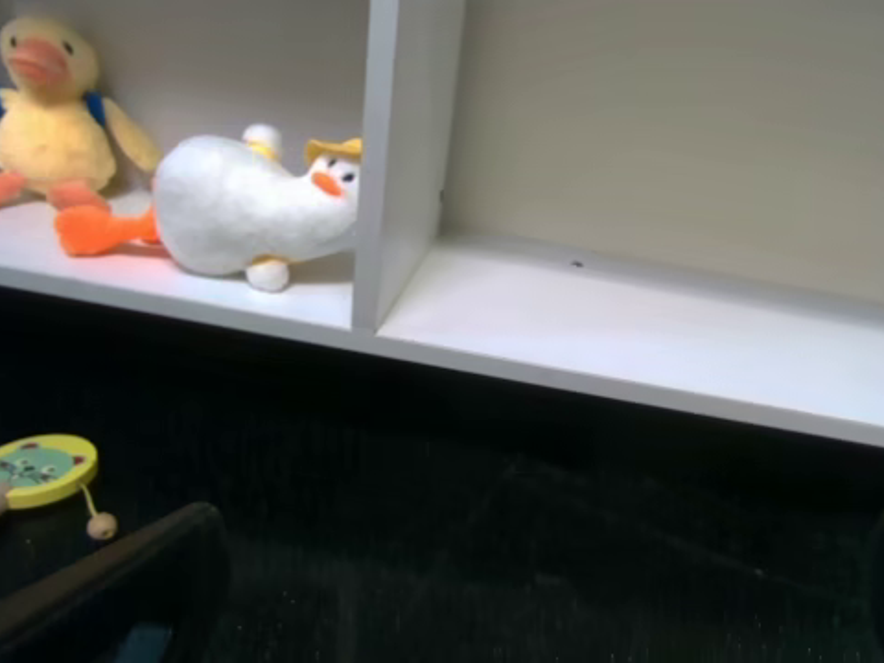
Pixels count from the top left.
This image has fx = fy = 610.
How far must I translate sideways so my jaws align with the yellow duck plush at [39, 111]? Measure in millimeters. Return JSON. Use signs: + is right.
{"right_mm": -304}
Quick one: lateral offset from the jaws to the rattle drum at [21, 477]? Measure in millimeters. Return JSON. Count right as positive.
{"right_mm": -240}
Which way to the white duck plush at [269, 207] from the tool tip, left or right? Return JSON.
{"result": "left"}
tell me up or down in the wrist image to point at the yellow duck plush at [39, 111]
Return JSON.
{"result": "up"}
